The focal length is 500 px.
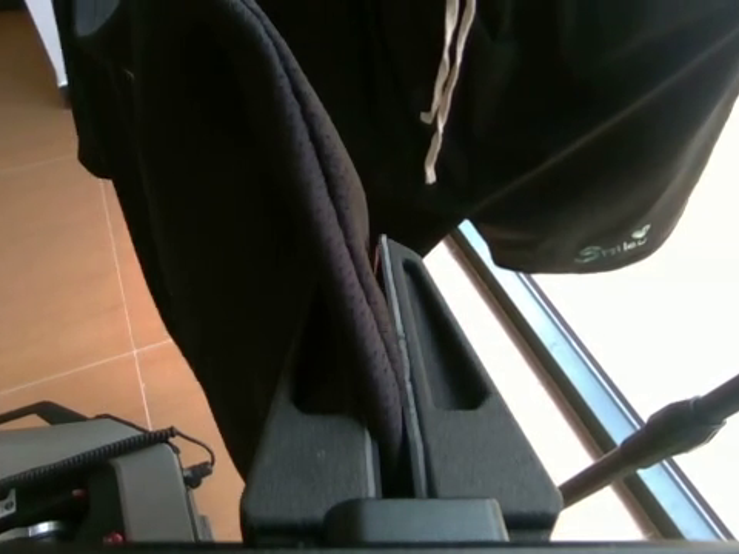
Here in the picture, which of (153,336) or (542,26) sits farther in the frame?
(153,336)

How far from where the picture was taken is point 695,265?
1.056m

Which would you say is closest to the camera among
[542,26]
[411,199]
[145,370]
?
[542,26]

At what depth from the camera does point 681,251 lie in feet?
3.526

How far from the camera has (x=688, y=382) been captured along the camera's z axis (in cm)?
114.2

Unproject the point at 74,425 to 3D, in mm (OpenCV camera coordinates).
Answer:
(-535, 270, 850)

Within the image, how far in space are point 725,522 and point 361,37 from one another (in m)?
1.195

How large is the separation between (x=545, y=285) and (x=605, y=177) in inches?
36.92

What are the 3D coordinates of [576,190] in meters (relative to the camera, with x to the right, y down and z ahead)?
(0.204, -0.086, 0.507)

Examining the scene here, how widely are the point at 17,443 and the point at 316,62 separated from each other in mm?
830

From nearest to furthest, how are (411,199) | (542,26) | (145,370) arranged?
(542,26) → (411,199) → (145,370)

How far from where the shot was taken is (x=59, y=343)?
47.20 inches

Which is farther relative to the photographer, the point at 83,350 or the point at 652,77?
the point at 83,350

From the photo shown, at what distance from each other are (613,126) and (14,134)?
1.913 meters

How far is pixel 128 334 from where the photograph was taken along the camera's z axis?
4.051 ft

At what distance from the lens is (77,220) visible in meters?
1.436

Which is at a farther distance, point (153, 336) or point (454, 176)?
point (153, 336)

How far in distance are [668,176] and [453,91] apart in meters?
0.215

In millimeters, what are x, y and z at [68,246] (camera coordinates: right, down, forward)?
(-882, -88, 1376)

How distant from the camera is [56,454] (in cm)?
80.6

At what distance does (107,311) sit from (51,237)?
1.128 feet

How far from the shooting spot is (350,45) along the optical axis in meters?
0.483

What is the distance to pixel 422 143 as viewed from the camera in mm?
508
